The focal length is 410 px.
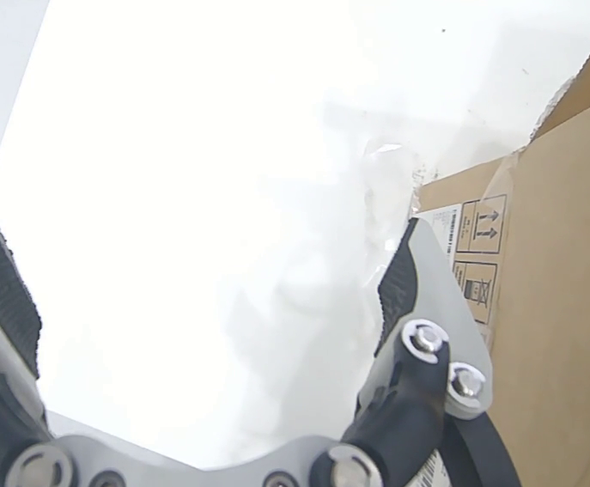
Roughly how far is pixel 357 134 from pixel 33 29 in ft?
3.376

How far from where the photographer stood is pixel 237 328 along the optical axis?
0.383 meters

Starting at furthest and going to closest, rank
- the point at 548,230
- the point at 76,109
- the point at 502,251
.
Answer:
the point at 76,109, the point at 502,251, the point at 548,230

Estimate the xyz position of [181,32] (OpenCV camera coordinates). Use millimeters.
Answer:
(-109, -211, 380)

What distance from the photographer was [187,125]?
14.97 inches

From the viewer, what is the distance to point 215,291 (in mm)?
382

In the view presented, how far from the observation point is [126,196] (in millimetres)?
373

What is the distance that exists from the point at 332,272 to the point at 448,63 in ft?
0.733

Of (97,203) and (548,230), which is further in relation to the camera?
(97,203)

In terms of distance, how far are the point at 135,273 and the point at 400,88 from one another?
0.998 feet

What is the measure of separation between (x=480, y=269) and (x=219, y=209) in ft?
0.706

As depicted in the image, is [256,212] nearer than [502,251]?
No

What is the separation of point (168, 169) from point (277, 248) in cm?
12.8

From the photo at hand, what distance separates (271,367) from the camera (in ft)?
1.267

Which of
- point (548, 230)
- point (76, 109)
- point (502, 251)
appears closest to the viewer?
point (548, 230)

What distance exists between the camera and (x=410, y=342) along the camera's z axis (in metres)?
0.093

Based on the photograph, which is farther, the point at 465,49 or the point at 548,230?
the point at 465,49

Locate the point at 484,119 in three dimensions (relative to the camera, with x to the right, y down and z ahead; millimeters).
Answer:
(172, -114, 409)

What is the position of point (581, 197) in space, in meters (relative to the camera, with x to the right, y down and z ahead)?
(0.122, -0.020, 0.200)

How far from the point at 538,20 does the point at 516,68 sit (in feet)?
0.175

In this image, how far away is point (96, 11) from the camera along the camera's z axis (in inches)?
14.56

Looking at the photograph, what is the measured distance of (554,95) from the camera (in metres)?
0.414

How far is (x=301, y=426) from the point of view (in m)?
0.388
